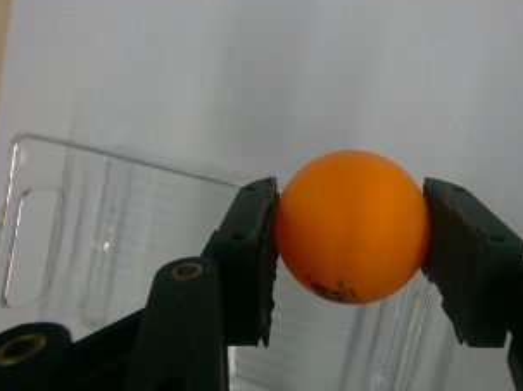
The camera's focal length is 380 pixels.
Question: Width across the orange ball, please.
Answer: about 3.4 cm

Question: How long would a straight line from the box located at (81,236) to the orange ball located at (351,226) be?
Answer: about 32.4 cm

